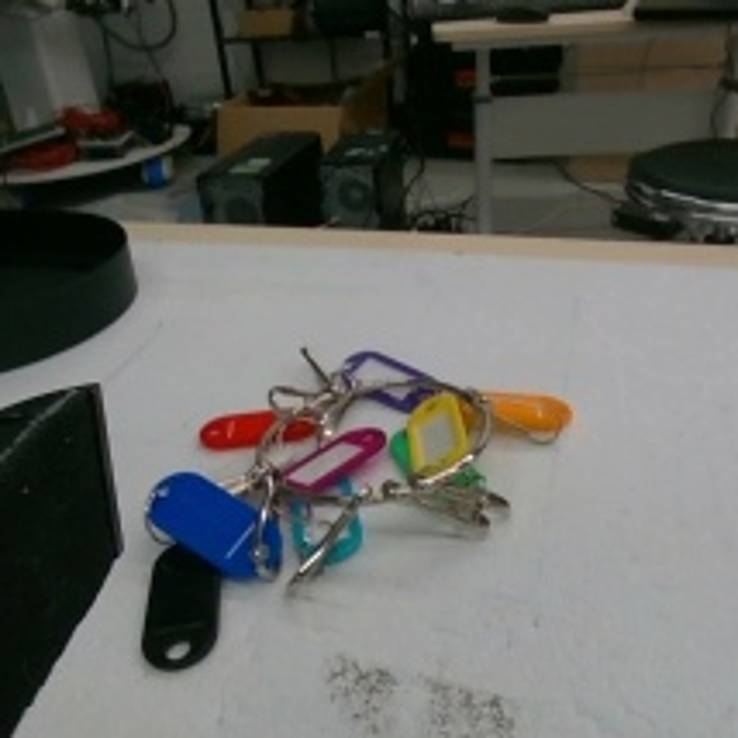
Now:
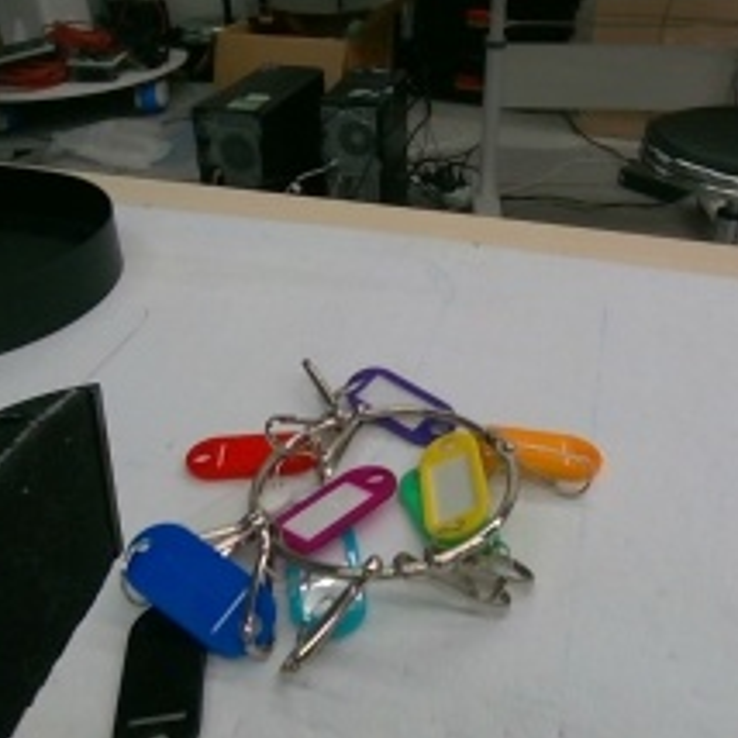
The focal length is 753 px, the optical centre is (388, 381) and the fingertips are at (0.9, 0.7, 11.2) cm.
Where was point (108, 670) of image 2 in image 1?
[137, 596]
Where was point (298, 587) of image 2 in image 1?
[301, 524]
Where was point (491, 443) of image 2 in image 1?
[469, 400]
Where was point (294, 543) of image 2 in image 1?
[296, 486]
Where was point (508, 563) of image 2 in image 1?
[486, 494]
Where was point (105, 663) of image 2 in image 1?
[134, 592]
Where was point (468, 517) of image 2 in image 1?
[448, 457]
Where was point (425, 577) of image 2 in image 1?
[411, 501]
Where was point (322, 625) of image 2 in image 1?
[321, 546]
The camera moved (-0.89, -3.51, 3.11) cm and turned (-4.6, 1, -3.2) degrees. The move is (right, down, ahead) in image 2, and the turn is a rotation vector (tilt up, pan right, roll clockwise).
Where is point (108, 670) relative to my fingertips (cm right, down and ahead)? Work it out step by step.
Same point in image 1: (137, 596)
Lens distortion: small
Corrected for the turn = (137, 596) rotated by (4.6, -1, 3.2) degrees = (117, 519)
Parallax in y = 519 - 670 = -151 px
Pixels from centre = 519 - 381 = 138 px
Depth = (focal length * move down - pixels from centre * move ahead) / parallax = (753 * (-3.51) - 138 * 3.11) / (-151) = (-2643.03 - 429.18) / (-151) = -3072.21 / (-151) = 20.3 cm
Right of the camera = (x - centre x) * depth / focal length = (108 - 388) * 20.3 / 753 = -7.5 cm
Down from the camera = (y - centre y) * depth / focal length = (670 - 381) * 20.3 / 753 = 7.8 cm
Offset = (right, down, depth) - fingertips = (-7.5, 7.8, 20.3) - (0.9, 0.7, 11.2) = (-8.4, 7.1, 9.1) cm
If I closed now, would that point be between the fingertips? no
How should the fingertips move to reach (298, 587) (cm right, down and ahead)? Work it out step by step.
Same point in image 1: (301, 524)
Lens distortion: small
Corrected for the turn = (301, 524) rotated by (4.6, -1, 3.2) degrees = (283, 457)
Parallax in y = 457 - 587 = -130 px
Pixels from centre = 457 - 381 = 76 px
Depth = (focal length * move down - pixels from centre * move ahead) / parallax = (753 * (-3.51) - 76 * 3.11) / (-130) = (-2643.03 - 236.36) / (-130) = -2879.39 / (-130) = 22.1 cm
Right of the camera = (x - centre x) * depth / focal length = (298 - 388) * 22.1 / 753 = -2.6 cm
Down from the camera = (y - centre y) * depth / focal length = (587 - 381) * 22.1 / 753 = 6.0 cm
Offset = (right, down, depth) - fingertips = (-2.6, 6.0, 22.1) - (0.9, 0.7, 11.2) = (-3.5, 5.3, 10.9) cm
If I closed now, would that point be between the fingertips? no
